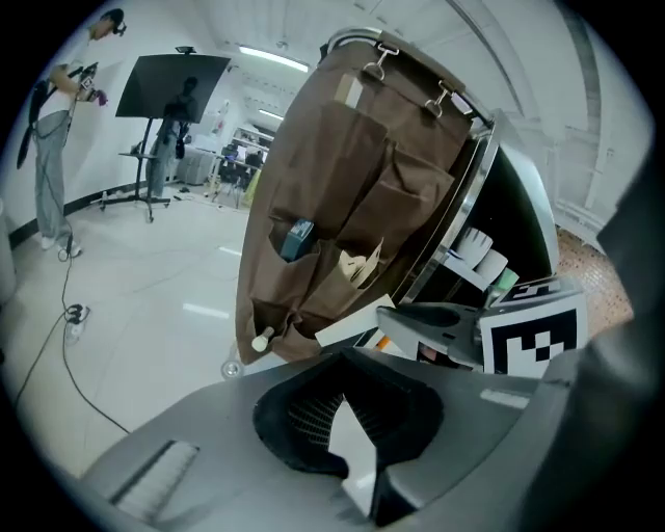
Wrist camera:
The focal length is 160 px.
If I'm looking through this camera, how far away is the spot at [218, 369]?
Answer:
17.4 inches
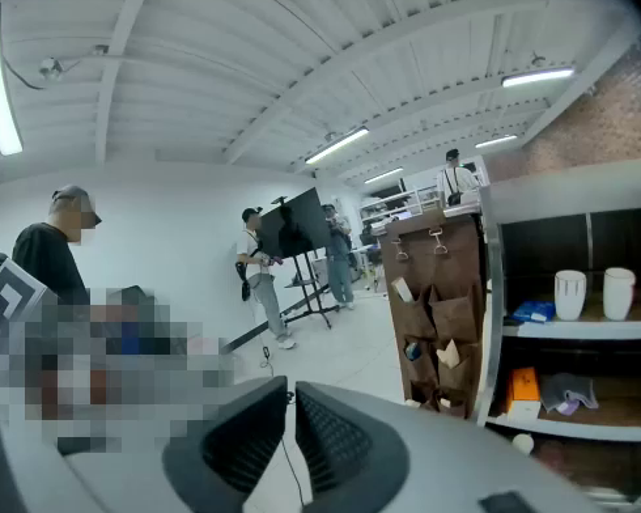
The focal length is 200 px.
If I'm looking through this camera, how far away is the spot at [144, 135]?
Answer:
63.1 inches
